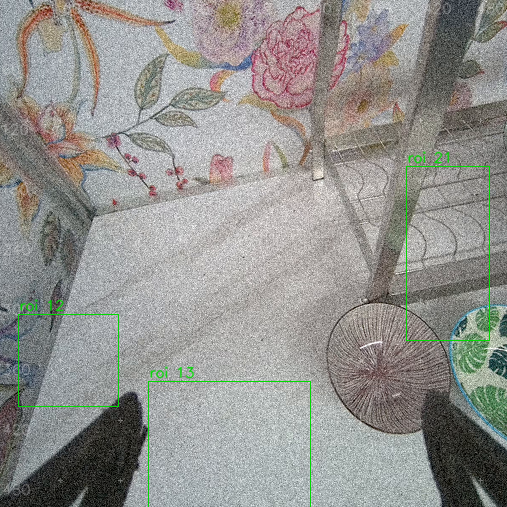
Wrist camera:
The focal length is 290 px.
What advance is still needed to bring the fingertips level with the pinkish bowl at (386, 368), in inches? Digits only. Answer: 6.2
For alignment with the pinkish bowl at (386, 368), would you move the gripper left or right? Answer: right
